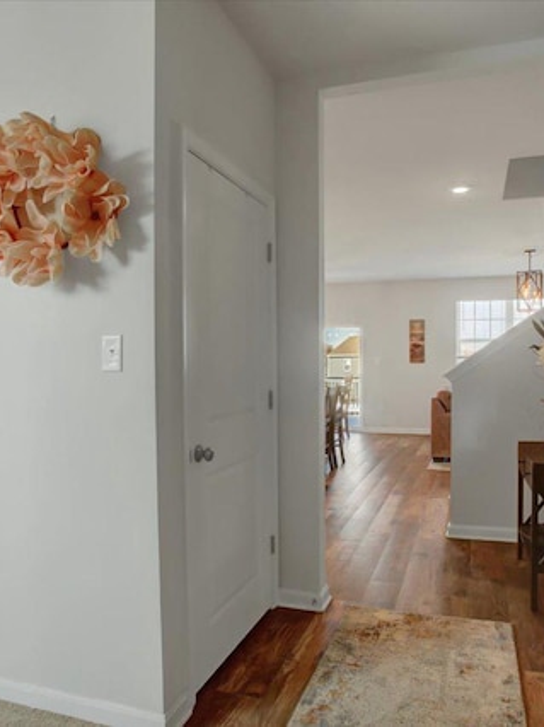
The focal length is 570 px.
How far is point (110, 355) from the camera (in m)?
1.870
